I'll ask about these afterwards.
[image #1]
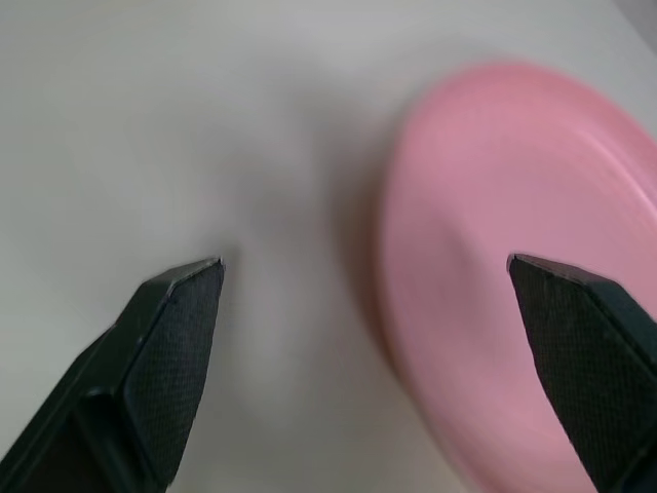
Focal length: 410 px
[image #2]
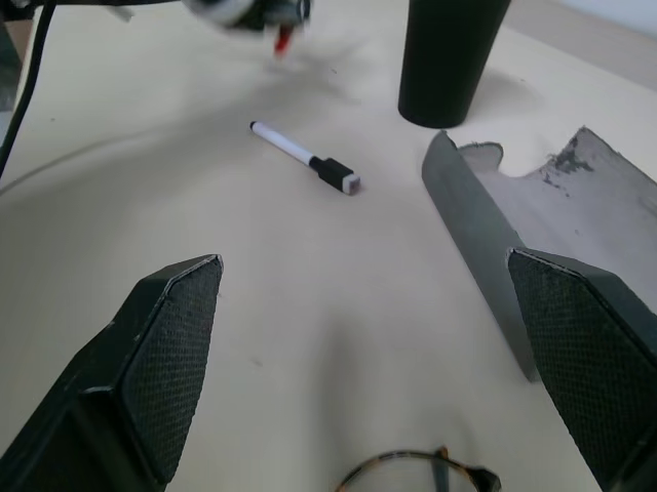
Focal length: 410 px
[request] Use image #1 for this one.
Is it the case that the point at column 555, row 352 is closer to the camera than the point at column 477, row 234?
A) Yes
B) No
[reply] A)
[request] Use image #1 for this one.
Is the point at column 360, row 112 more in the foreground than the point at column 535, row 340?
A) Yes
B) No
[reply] B)
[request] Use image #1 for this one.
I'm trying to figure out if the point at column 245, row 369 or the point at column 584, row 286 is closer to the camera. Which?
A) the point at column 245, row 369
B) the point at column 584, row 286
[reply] B)
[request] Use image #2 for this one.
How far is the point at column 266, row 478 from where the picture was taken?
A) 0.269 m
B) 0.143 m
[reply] B)
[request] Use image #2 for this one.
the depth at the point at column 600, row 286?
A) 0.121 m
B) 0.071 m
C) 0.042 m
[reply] B)
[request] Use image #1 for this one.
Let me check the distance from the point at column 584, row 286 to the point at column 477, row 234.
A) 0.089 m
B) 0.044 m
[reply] A)
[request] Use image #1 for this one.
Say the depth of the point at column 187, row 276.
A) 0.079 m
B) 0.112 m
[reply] A)
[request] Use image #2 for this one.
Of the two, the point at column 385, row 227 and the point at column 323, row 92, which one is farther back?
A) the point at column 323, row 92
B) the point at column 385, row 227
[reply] A)
